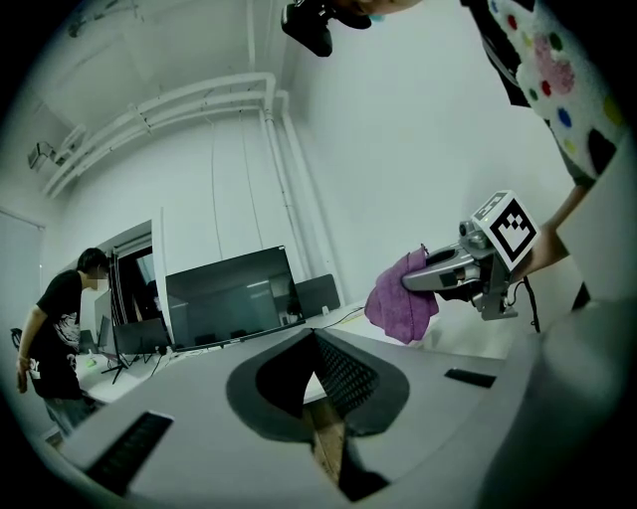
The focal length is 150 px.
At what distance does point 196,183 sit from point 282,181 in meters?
0.750

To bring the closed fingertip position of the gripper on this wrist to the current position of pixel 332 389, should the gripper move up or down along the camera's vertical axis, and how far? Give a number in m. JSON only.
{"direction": "down", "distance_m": 0.037}

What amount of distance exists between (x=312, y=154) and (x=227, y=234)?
104.6 cm

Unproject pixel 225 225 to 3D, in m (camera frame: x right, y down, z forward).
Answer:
(-0.683, -0.214, 1.030)

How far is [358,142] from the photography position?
92.4cm

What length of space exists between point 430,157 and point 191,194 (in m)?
1.652

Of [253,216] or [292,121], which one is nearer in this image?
[253,216]

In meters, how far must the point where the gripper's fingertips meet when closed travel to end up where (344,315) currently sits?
0.830

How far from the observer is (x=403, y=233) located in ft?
2.615

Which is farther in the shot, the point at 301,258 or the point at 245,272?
the point at 301,258

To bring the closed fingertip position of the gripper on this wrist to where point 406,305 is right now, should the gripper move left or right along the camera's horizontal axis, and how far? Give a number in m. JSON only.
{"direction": "right", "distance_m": 0.131}

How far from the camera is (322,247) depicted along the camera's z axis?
3.587 ft

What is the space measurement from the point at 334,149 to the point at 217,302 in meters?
1.407

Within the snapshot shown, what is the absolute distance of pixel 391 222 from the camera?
2.814 ft

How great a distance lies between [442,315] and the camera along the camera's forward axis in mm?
530

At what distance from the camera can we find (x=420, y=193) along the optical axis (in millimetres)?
660

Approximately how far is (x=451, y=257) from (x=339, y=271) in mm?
973

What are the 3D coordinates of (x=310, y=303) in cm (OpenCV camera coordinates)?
(-3.8, 32.9, 95.0)

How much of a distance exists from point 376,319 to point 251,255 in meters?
0.597

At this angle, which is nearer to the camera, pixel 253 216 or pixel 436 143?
pixel 436 143

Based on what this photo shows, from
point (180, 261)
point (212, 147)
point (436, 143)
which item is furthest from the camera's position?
point (212, 147)

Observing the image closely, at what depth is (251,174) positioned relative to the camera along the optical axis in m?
1.137

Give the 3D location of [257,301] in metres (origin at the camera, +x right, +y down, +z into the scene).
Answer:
(-0.255, 0.212, 0.615)

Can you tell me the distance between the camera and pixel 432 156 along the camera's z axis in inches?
21.94

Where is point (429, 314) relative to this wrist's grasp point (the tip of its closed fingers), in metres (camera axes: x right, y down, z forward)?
(0.168, 0.042, 0.081)

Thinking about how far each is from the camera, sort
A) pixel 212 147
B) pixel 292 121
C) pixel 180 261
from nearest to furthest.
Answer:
pixel 180 261 < pixel 212 147 < pixel 292 121

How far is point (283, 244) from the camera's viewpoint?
111.4 cm
